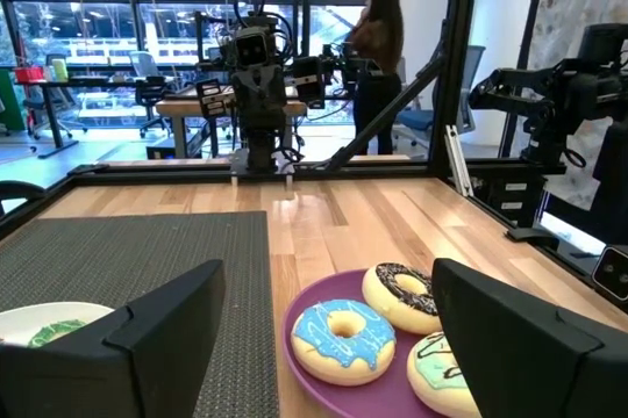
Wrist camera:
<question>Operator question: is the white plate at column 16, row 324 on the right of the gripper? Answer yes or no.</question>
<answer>No</answer>
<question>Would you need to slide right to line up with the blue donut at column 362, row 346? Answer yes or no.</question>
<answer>Yes</answer>
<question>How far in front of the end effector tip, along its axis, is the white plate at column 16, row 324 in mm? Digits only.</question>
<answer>175</answer>
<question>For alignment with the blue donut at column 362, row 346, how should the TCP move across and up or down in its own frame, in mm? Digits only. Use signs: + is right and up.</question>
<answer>[38, -134]</answer>
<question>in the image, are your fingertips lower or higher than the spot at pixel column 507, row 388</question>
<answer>Higher</answer>
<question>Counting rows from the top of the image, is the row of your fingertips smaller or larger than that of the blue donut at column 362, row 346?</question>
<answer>Smaller</answer>
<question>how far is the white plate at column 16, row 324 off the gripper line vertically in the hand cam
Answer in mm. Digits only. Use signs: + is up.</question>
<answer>-147</answer>
